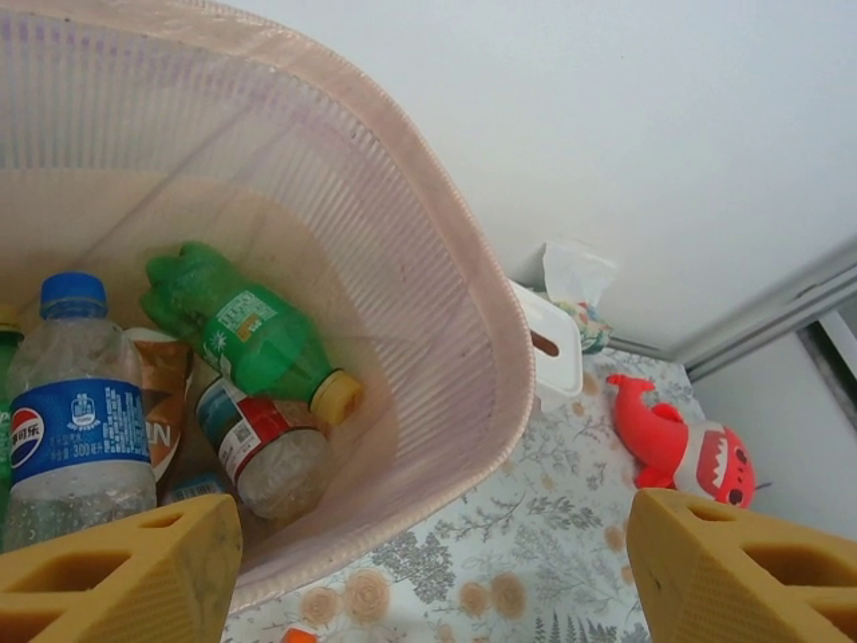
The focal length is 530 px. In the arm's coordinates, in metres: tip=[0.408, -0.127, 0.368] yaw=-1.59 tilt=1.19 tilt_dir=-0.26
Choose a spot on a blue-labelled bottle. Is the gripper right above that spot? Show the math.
Blue-labelled bottle: at (81, 417)
Where the gripper would land: (316, 587)
Gap right in the image ~ -0.081 m
Gap up in the image ~ 0.086 m
Image right, in the arm's axes = (cos(yaw), sin(yaw)) = (cos(-1.59), sin(-1.59)) = (-0.019, -1.000)
Image up, in the arm's axes = (-sin(yaw), cos(yaw)) = (1.000, -0.019)
Move = gap right * image right + gap up * image up = -0.081 * (-0.019, -1.000) + 0.086 * (1.000, -0.019) = (0.088, 0.079) m
Goal = tip + move = (0.408, -0.127) + (0.088, 0.079) = (0.496, -0.048) m
Distance to move = sqrt(0.088**2 + 0.079**2) = 0.118 m
Lined up (within 0.02 m)? 0.118 >= 0.02, so no
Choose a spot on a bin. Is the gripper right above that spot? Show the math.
Bin: at (455, 308)
Where the gripper would land: (316, 587)
Gap right in the image ~ 0.065 m
Gap up in the image ~ 0.140 m
Image right, in the arm's axes = (cos(yaw), sin(yaw)) = (cos(-1.59), sin(-1.59)) = (-0.019, -1.000)
Image up, in the arm's axes = (-sin(yaw), cos(yaw)) = (1.000, -0.019)
Move = gap right * image right + gap up * image up = 0.065 * (-0.019, -1.000) + 0.140 * (1.000, -0.019) = (0.139, -0.068) m
Goal = tip + move = (0.408, -0.127) + (0.139, -0.068) = (0.547, -0.195) m
Distance to move = sqrt(0.139**2 + (-0.068)**2) = 0.155 m
Lined up (within 0.02 m)? 0.155 >= 0.02, so no
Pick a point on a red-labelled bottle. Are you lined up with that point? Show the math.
Red-labelled bottle: at (261, 449)
Where the gripper would land: (316, 587)
Gap right in the image ~ 0.012 m (measured in the arm's xy plane; from this camera angle, the point appears left of the landing spot)
Gap up in the image ~ 0.110 m
Image right, in the arm's axes = (cos(yaw), sin(yaw)) = (cos(-1.59), sin(-1.59)) = (-0.019, -1.000)
Image up, in the arm's axes = (-sin(yaw), cos(yaw)) = (1.000, -0.019)
Move = gap right * image right + gap up * image up = 0.012 * (-0.019, -1.000) + 0.110 * (1.000, -0.019) = (0.110, -0.014) m
Goal = tip + move = (0.408, -0.127) + (0.110, -0.014) = (0.518, -0.141) m
Distance to move = sqrt(0.110**2 + (-0.014)**2) = 0.111 m
Lined up (within 0.02 m)? 0.111 >= 0.02, so no
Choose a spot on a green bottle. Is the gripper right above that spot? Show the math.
Green bottle: at (248, 336)
Where the gripper would land: (316, 587)
Gap right in the image ~ -0.018 m
Gap up in the image ~ 0.156 m
Image right, in the arm's axes = (cos(yaw), sin(yaw)) = (cos(-1.59), sin(-1.59)) = (-0.019, -1.000)
Image up, in the arm's axes = (-sin(yaw), cos(yaw)) = (1.000, -0.019)
Move = gap right * image right + gap up * image up = -0.018 * (-0.019, -1.000) + 0.156 * (1.000, -0.019) = (0.156, 0.015) m
Goal = tip + move = (0.408, -0.127) + (0.156, 0.015) = (0.564, -0.112) m
Distance to move = sqrt(0.156**2 + 0.015**2) = 0.157 m
Lined up (within 0.02 m)? 0.157 >= 0.02, so no
